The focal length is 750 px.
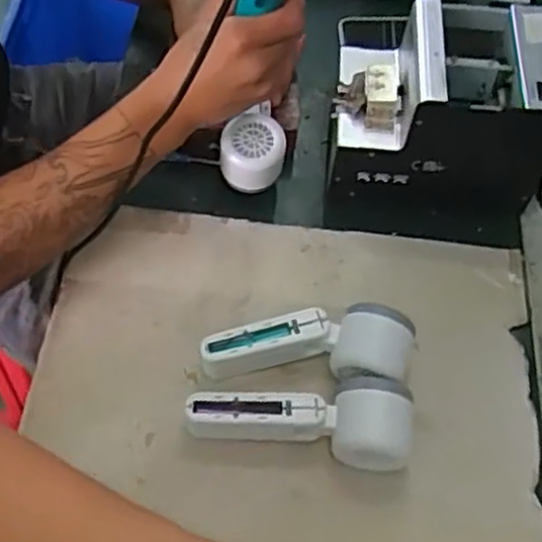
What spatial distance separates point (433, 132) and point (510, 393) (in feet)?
0.70

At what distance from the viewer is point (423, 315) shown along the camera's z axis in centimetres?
64.2

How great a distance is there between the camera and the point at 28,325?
0.81 m

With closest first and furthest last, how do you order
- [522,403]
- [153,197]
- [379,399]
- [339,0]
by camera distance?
1. [379,399]
2. [522,403]
3. [153,197]
4. [339,0]

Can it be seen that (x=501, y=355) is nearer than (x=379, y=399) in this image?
No

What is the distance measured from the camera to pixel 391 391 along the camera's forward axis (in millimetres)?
558

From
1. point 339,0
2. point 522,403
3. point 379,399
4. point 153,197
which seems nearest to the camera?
point 379,399

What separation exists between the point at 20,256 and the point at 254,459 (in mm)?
234

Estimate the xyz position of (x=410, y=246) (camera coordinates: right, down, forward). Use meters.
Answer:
(0.124, -0.023, 0.683)

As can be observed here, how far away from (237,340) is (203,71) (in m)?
0.21

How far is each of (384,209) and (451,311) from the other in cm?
11.3

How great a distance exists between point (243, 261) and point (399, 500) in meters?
0.23

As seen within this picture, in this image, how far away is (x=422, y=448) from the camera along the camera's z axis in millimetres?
586

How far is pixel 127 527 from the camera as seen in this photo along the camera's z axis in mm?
338

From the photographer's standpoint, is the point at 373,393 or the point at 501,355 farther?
the point at 501,355

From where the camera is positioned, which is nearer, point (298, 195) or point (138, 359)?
point (138, 359)

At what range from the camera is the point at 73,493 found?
34.1cm

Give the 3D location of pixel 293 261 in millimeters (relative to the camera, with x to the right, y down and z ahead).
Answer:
(20, -9, 672)

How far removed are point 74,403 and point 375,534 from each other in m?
0.24

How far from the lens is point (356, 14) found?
0.81 meters

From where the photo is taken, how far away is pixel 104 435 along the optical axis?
0.58m

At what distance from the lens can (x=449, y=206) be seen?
2.257ft

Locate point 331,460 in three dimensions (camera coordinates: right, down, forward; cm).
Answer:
(4.4, 14.0, 57.5)
